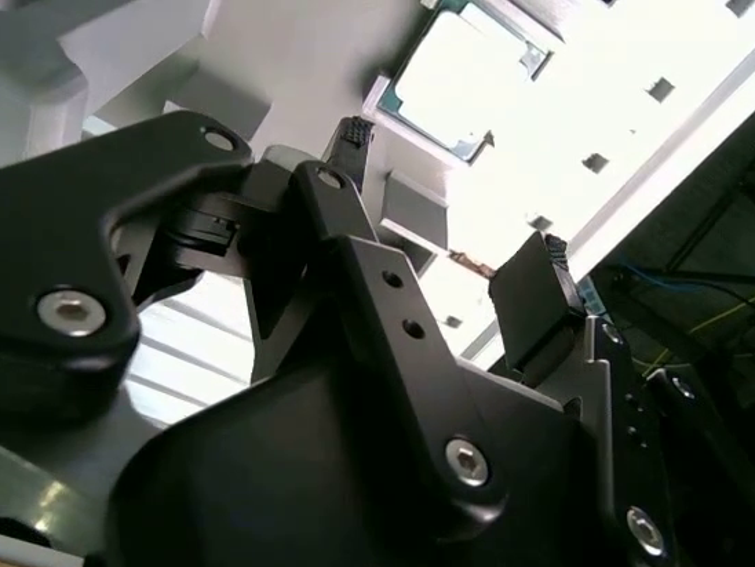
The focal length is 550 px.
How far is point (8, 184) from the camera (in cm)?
7.1
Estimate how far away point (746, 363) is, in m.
1.423
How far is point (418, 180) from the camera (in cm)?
26.1
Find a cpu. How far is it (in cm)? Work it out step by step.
Position in the image: (467, 75)
Endpoints: (426, 134), (499, 24)
Size in pixels = √((499 − 426)² + (134 − 24)²) = 132 px
Actual size ≈ 5.0 cm
Depth = focal length × actual size / size in pixels = 550 × 5.0 / 132 = 20.8 cm
